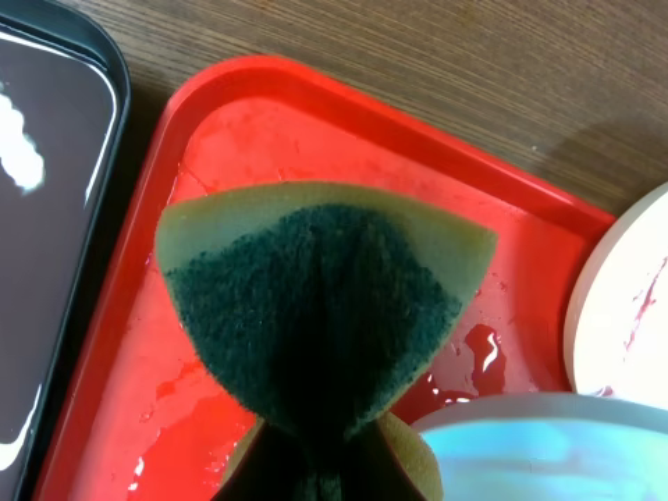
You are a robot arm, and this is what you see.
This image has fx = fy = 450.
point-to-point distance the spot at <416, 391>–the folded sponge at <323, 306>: 19.6 cm
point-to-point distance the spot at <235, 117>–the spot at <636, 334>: 26.5 cm
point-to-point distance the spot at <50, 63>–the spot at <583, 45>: 26.7 cm
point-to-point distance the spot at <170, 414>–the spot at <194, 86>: 14.9 cm
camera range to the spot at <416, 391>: 25.0 cm
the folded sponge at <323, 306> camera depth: 7.3 cm
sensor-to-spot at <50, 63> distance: 17.6 cm
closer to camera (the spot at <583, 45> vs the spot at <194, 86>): the spot at <194, 86>
